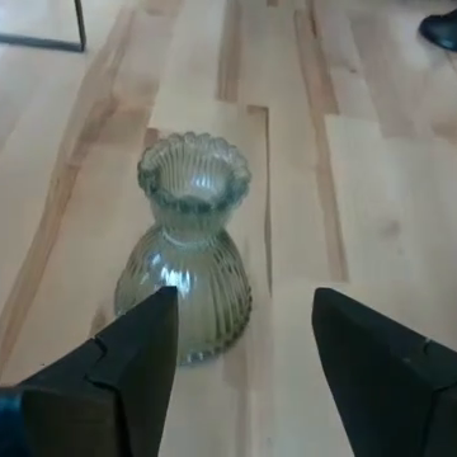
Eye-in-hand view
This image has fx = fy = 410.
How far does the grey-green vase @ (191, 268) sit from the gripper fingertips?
about 6.5 cm

